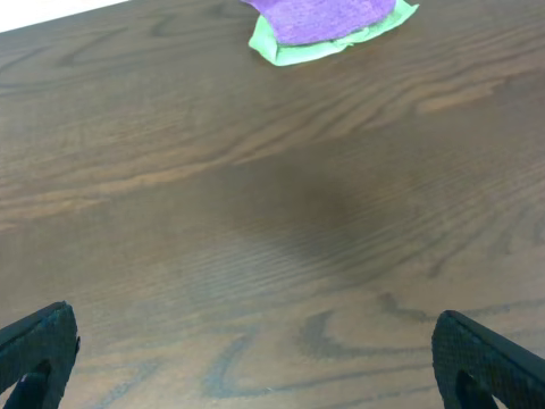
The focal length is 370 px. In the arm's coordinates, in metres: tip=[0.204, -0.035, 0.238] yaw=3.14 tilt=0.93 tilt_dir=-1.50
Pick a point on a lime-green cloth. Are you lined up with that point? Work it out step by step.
Lime-green cloth: pixel (282, 55)
Where the gripper would land if lowered vertically: (283, 383)
Error right in the image ≈ 0.013 m
Error up in the image ≈ 0.381 m
Image right, in the arm's axes = (cos(yaw), sin(yaw)) = (cos(3.14), sin(3.14)) = (-1.000, 0.002)
Image up, in the arm's axes = (-sin(yaw), cos(yaw)) = (-0.002, -1.000)
Move = error right × image right + error up × image up = 0.013 × (-1.000, 0.002) + 0.381 × (-0.002, -1.000) = (-0.014, -0.381) m
Goal = tip + move = (0.204, -0.035) + (-0.014, -0.381) = (0.190, -0.416) m
Distance to move = √((-0.014)² + (-0.381)²) = 0.381 m
Lined up (within 0.02 m)? 0.381 ≥ 0.02, so no
